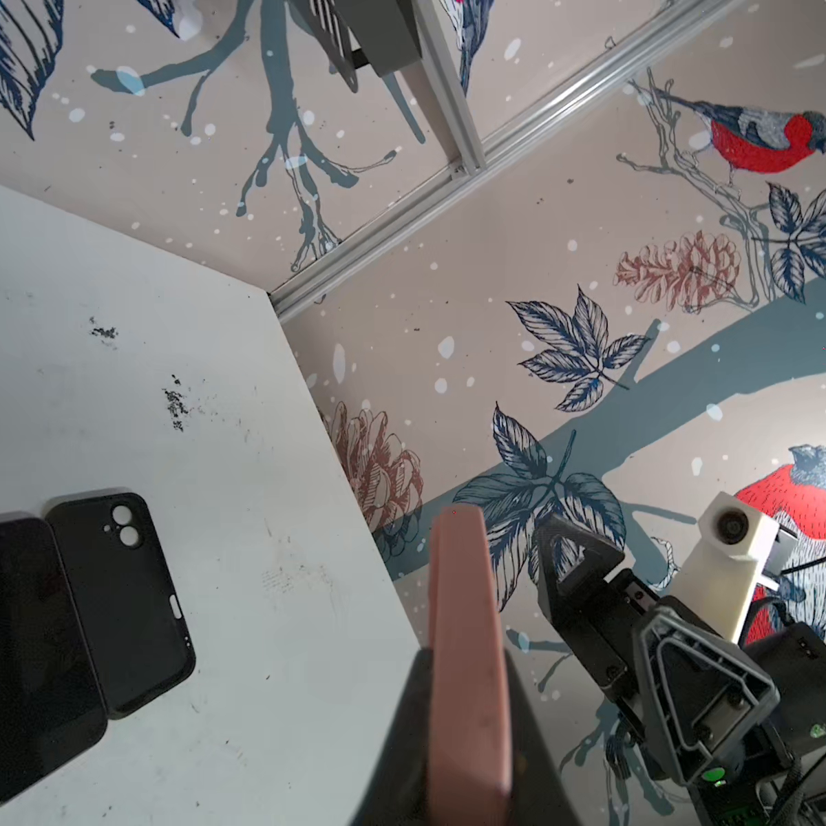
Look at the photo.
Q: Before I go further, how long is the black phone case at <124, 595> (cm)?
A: 15.1
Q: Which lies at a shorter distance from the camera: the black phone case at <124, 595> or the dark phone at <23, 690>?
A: dark phone
